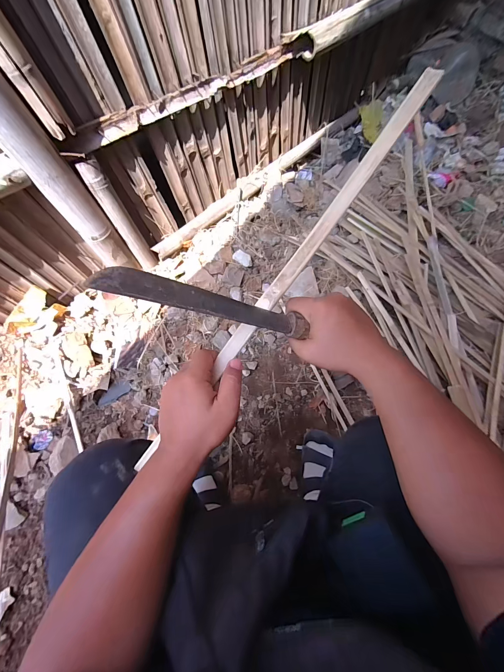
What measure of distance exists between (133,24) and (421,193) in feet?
2.966

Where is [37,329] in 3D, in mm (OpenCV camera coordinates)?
(-599, -19, 784)

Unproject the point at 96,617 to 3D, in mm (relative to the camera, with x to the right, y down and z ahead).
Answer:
(-135, 243, 242)

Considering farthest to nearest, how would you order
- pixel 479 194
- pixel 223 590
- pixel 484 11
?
pixel 484 11
pixel 479 194
pixel 223 590

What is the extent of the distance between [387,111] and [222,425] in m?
1.359

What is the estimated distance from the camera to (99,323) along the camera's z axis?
32.40 inches

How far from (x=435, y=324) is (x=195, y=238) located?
2.354ft

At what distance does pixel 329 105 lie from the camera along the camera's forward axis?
1010 mm

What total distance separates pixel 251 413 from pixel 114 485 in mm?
457

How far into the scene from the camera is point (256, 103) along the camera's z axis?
0.790 metres

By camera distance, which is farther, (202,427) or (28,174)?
(28,174)

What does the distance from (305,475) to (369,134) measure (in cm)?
118.7

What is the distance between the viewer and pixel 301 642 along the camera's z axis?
0.255m

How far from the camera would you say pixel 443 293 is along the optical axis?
2.484 ft

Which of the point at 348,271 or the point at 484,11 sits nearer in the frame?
the point at 348,271

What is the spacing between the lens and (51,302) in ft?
2.574

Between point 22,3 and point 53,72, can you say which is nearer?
point 22,3

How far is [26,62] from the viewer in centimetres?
43.3

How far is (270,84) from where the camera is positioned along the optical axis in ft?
2.576

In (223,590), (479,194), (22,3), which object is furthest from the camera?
(479,194)

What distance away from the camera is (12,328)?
30.16 inches

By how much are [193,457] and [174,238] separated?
2.328 feet

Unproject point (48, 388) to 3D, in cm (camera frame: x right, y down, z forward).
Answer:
(-54.4, 14.1, 74.8)
